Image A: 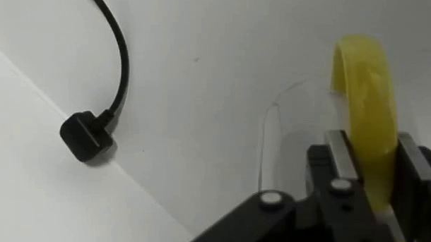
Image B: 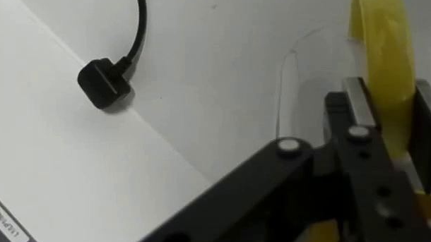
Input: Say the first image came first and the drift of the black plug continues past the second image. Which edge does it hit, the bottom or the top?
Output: The top
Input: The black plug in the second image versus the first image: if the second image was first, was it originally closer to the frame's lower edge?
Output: No
